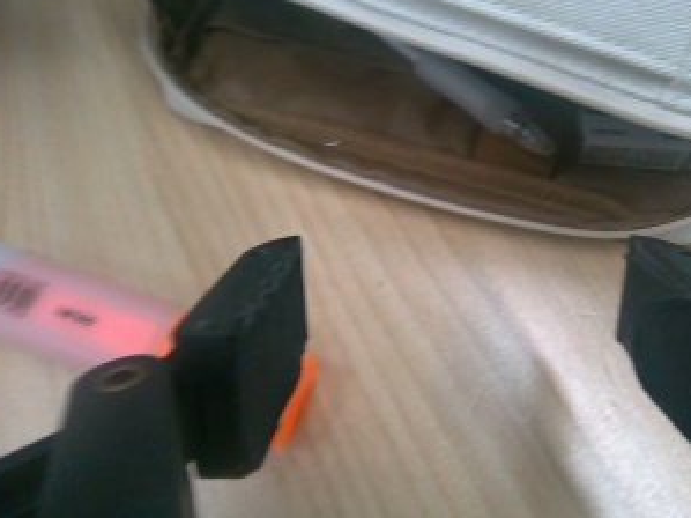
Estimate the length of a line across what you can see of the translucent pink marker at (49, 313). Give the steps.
Actual span: about 2.3 cm
Edges: (38, 348), (65, 269)
Apparent span = sqrt((65 - 38)^2 + (348 - 269)^2) = 83 px
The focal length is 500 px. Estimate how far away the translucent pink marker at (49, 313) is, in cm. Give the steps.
Depth = focal length * actual span / apparent span = 500 * 2.3 / 83 = 13.9 cm
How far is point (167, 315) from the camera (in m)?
0.138
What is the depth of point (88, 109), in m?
0.191
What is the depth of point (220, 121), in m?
0.168
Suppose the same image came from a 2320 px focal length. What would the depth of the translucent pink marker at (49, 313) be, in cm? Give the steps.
Depth = focal length * actual span / apparent span = 2320 * 2.3 / 83 = 64.3 cm
